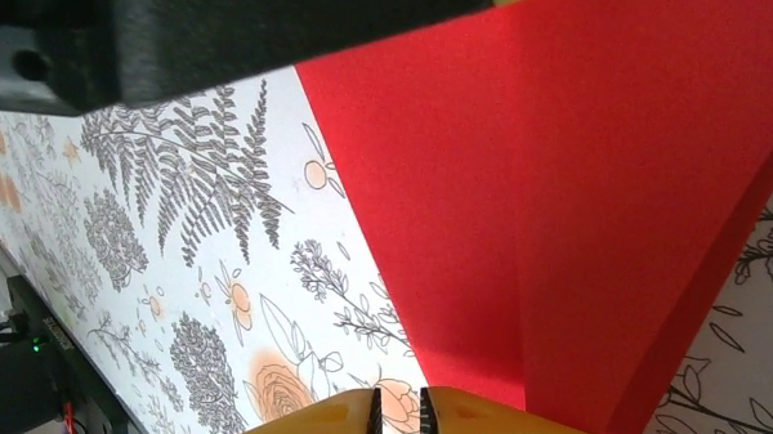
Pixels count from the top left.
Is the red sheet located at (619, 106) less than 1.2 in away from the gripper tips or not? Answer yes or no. no
